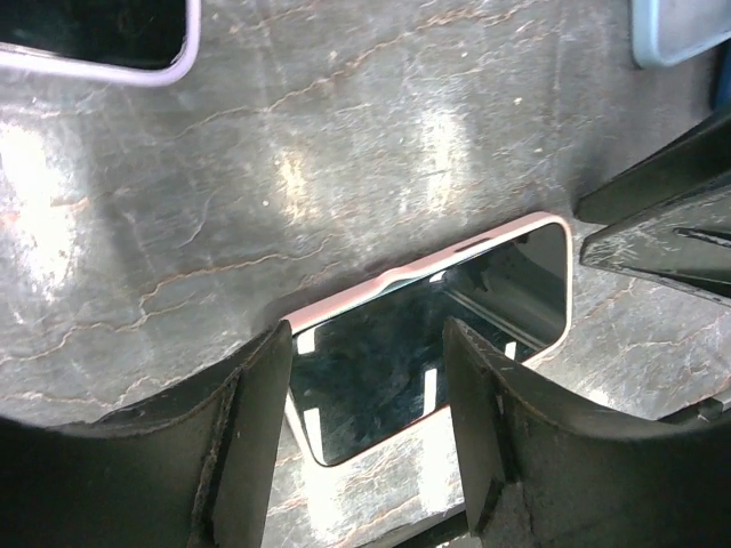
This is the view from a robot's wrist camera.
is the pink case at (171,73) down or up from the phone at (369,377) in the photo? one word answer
up
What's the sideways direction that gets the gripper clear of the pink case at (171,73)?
right
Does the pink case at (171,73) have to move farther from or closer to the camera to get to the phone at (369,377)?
farther
